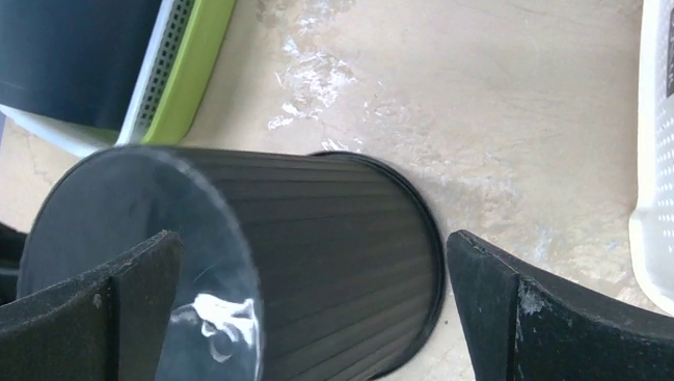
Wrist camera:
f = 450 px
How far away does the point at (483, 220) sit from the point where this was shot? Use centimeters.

42.4 centimeters

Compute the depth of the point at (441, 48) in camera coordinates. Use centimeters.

44.9 centimeters

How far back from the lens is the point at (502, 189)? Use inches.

16.5 inches

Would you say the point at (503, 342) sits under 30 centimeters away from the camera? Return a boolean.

true

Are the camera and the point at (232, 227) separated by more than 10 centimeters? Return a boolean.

true

